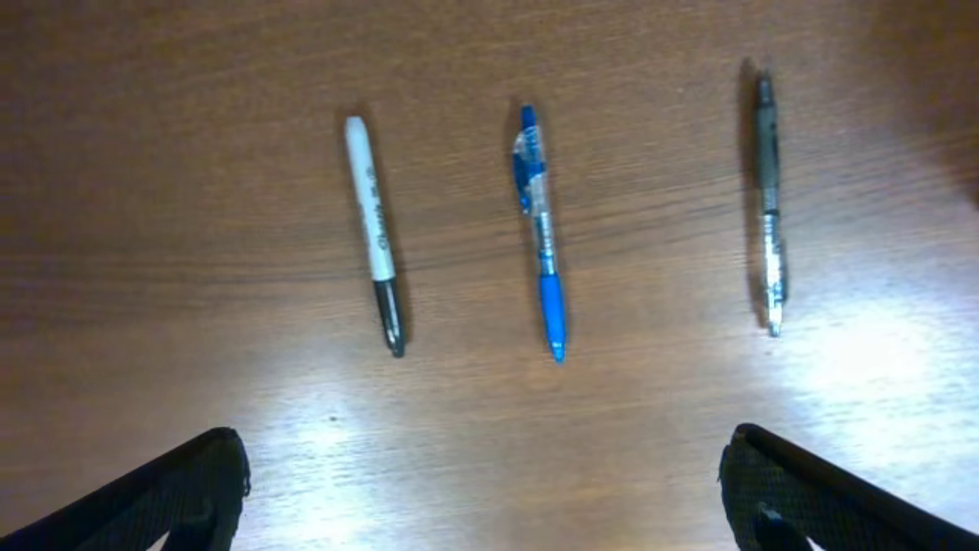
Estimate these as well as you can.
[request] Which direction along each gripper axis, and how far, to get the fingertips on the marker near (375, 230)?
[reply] 61 mm to the left, then 23 mm down, then 179 mm forward.
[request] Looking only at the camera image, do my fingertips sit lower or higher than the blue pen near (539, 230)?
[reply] Lower.
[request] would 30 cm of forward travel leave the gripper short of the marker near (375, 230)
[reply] No.
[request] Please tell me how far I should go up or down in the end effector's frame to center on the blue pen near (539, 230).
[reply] 23 mm down.
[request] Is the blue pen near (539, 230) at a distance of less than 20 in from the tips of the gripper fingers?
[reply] Yes.
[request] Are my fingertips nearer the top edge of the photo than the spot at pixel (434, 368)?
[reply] No.
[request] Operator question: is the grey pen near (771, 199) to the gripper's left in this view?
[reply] No.
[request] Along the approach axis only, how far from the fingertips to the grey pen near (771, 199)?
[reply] 177 mm.
